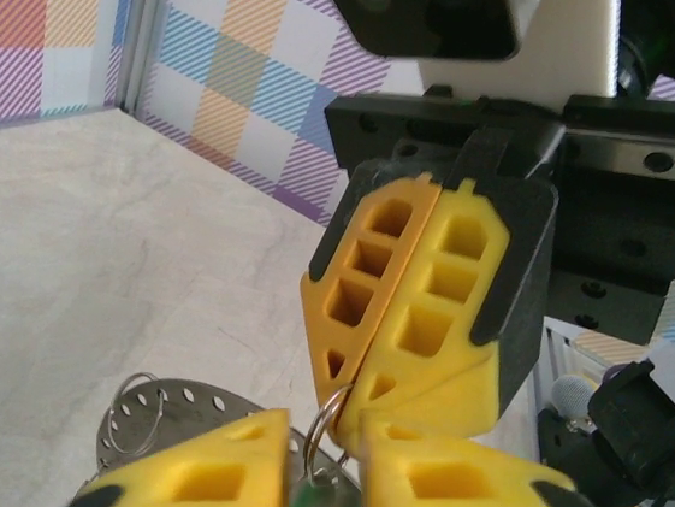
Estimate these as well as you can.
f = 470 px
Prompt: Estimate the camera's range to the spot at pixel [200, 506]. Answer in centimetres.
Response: 5.8

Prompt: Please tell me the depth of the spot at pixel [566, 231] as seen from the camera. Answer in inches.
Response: 5.3

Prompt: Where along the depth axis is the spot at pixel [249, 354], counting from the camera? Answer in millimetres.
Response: 430

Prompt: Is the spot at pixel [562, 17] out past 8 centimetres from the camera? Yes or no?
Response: Yes

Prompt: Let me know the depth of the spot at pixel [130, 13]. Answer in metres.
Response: 0.711

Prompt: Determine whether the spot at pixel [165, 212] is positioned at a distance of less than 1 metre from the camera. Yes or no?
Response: Yes

